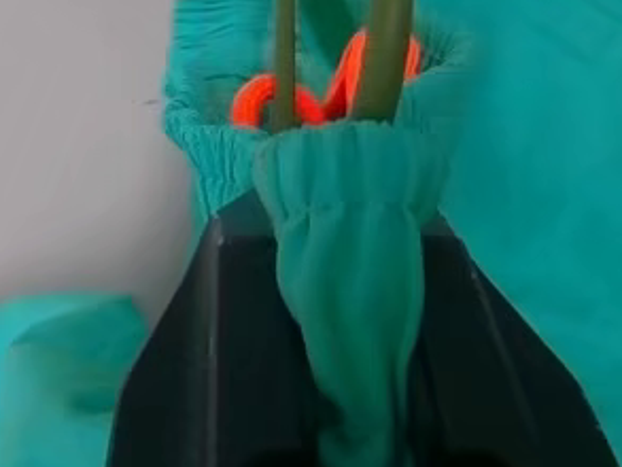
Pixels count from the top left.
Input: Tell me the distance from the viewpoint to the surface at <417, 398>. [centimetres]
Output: 6.3
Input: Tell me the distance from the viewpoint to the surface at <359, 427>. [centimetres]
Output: 6.3
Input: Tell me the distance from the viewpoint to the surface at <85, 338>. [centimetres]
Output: 20.6
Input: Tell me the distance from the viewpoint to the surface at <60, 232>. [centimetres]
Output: 25.4
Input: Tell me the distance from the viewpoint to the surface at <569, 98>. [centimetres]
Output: 24.0
